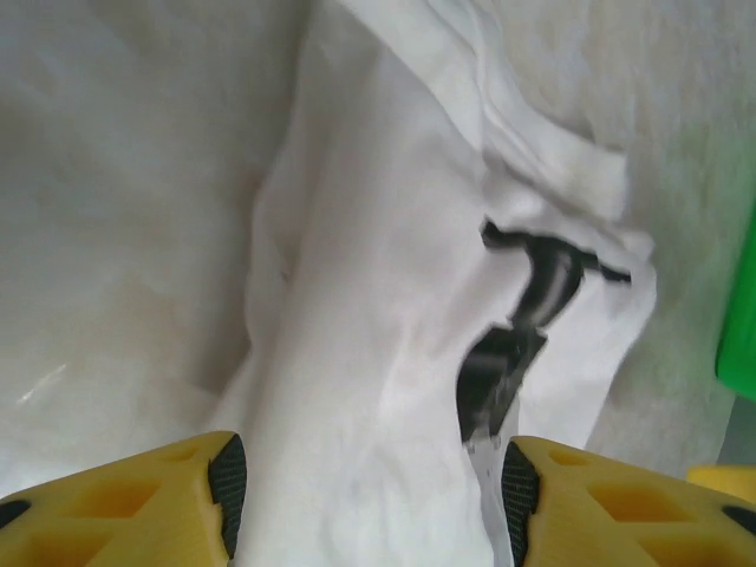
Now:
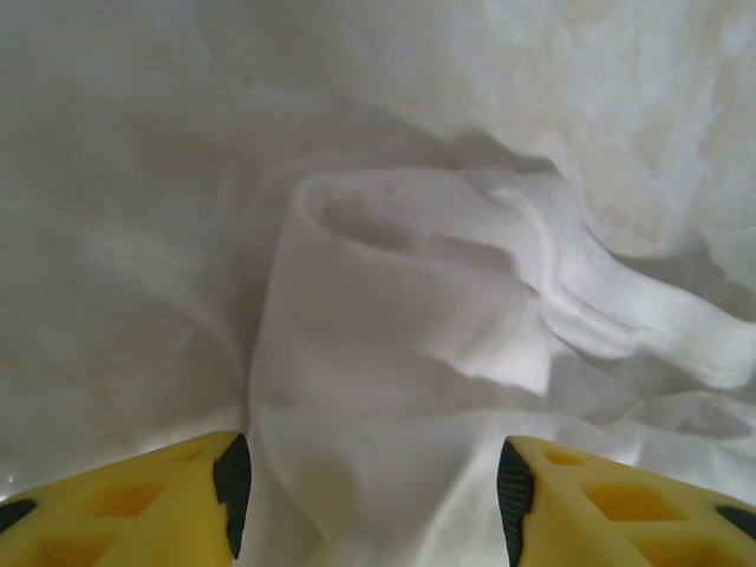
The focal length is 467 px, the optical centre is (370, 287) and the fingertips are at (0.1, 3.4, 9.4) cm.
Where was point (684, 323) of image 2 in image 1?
[575, 159]
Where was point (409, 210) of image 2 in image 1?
out of view
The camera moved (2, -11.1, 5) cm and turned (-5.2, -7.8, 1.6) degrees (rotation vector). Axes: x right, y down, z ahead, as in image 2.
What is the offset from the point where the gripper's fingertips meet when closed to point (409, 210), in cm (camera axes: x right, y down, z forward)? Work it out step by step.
In image 1: out of view, so can't triangulate
Estimated depth ~ 10.7 cm
Right of the camera = (x - centre x) * depth / focal length = (409 - 370) * 10.7 / 467 = 0.9 cm
Down from the camera = (y - centre y) * depth / focal length = (210 - 287) * 10.7 / 467 = -1.8 cm
Offset = (right, down, depth) - fingertips = (0.9, -1.8, 10.7) - (0.1, 3.4, 9.4) = (0.8, -5.2, 1.3) cm
Is that point where the fingertips would close? no
